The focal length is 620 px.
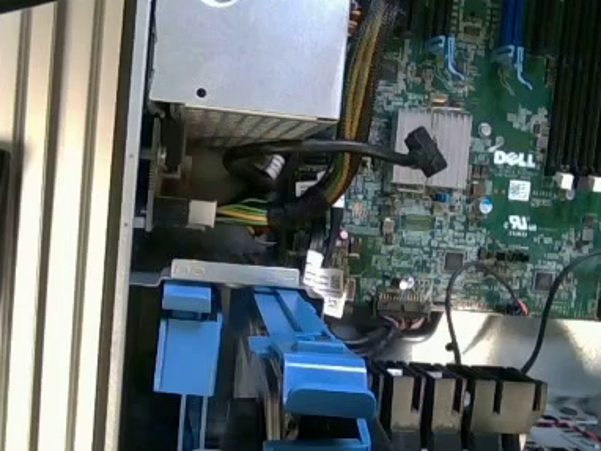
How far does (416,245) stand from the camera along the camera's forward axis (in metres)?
0.373

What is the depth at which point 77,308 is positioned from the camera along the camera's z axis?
350mm

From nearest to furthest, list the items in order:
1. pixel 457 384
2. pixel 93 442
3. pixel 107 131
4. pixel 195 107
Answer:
pixel 195 107
pixel 457 384
pixel 93 442
pixel 107 131

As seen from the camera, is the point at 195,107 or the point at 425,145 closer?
the point at 195,107

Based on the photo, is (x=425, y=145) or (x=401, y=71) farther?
(x=401, y=71)

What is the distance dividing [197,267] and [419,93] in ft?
0.686

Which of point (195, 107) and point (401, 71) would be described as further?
point (401, 71)

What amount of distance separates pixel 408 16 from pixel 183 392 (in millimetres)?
252

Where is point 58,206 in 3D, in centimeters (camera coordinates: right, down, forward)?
(-13.9, -1.1, 34.7)

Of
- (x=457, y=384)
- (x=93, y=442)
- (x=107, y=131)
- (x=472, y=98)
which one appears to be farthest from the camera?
(x=472, y=98)

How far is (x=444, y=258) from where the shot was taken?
1.237 ft

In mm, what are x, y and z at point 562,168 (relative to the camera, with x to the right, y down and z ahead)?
(154, -33, 378)

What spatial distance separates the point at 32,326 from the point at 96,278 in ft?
0.151

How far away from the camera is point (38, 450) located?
0.348 m

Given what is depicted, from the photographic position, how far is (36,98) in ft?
1.130

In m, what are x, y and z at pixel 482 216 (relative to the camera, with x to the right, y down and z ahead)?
(0.108, -0.005, 0.380)

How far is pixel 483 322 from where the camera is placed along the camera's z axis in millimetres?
394

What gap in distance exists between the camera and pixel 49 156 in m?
0.346

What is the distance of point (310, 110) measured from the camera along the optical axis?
0.675 feet

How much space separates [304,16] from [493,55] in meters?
0.205

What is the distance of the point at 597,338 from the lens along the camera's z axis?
0.411 meters

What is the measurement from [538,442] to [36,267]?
0.296m

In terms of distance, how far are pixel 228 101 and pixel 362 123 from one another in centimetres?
9.8
